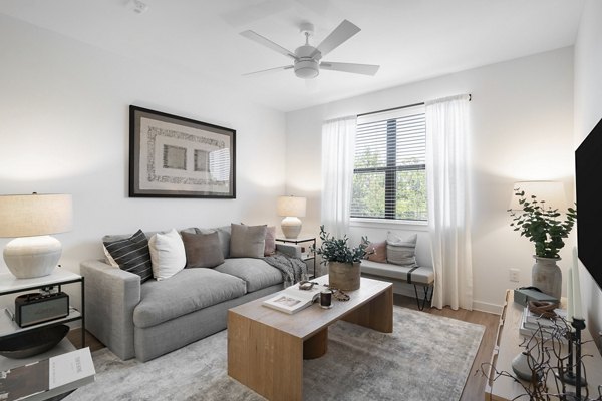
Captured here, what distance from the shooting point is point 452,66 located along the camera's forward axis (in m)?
3.28

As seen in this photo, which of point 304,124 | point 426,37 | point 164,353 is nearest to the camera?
point 164,353

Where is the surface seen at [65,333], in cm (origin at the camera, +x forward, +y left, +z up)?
(221, 171, -97)

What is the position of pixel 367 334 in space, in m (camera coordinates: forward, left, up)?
(2.63, -0.58, -1.16)

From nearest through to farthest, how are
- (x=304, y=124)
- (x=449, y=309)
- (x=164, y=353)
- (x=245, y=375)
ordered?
(x=245, y=375) < (x=164, y=353) < (x=449, y=309) < (x=304, y=124)

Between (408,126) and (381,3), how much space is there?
1.88m

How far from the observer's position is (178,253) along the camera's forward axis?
288 cm

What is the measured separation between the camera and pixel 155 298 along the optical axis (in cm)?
228

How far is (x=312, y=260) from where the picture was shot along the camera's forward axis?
443 centimetres

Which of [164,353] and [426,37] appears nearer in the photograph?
[164,353]

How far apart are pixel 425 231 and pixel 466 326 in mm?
1157

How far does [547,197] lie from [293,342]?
249 centimetres

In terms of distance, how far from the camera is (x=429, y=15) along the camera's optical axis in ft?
7.73

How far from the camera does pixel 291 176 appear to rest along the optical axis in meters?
4.95

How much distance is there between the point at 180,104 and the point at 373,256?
2.93 metres

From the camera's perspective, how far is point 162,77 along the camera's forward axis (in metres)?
3.34

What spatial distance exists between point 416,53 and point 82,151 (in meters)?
3.31

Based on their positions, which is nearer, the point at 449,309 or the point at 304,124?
the point at 449,309

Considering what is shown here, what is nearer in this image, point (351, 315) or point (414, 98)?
point (351, 315)

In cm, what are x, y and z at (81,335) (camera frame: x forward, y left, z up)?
(247, 178, -110)

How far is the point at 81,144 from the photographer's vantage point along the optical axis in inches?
110

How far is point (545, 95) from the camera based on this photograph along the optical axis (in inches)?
116

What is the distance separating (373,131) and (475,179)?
143 cm
